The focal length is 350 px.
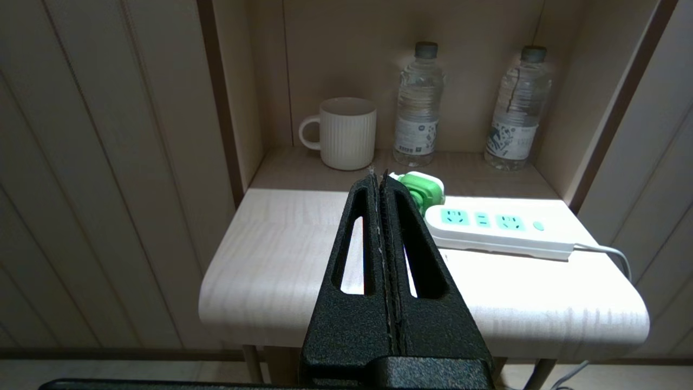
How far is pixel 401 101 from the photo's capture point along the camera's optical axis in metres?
0.536

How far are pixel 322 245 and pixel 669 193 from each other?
777 millimetres

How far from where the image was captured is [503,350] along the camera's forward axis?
364 mm

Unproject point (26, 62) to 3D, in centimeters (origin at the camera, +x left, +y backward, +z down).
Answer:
(57.1, -61.4, -24.6)

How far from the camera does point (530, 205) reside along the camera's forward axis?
19.62 inches

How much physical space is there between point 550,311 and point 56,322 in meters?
1.306

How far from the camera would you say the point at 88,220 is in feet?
2.644

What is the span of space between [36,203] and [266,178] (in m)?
0.639

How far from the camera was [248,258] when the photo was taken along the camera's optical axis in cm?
39.8

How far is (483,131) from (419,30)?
20.3cm

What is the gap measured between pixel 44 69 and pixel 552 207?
87.8 cm

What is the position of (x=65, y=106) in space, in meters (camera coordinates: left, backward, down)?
(0.538, -0.656, -0.179)

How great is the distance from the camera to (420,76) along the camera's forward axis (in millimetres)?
510

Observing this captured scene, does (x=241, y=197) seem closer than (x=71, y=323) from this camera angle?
Yes

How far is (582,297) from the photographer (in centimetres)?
36.0

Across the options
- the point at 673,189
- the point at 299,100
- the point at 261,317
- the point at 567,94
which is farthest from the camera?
the point at 673,189

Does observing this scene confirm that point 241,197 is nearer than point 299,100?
Yes

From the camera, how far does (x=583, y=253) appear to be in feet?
1.356

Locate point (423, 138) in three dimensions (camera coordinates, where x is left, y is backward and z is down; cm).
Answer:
(-11.6, -54.5, -9.6)

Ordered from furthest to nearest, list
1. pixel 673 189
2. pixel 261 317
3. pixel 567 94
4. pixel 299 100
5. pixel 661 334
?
pixel 661 334 → pixel 673 189 → pixel 299 100 → pixel 567 94 → pixel 261 317

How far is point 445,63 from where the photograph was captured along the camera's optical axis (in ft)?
1.807

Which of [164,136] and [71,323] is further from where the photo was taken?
[71,323]

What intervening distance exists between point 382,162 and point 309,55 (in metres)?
0.206
